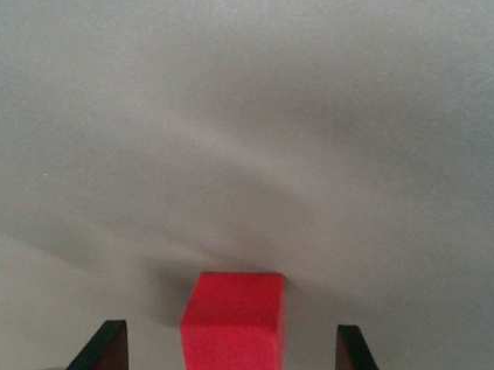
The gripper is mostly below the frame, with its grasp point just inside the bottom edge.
The lateral offset of the red cube from the gripper fingertips is 2 millimetres to the right.
The scene depth at the red cube is 152 millimetres.
The TCP, moving up or down in the tool frame to center on the red cube, needs to go 20 millimetres up.
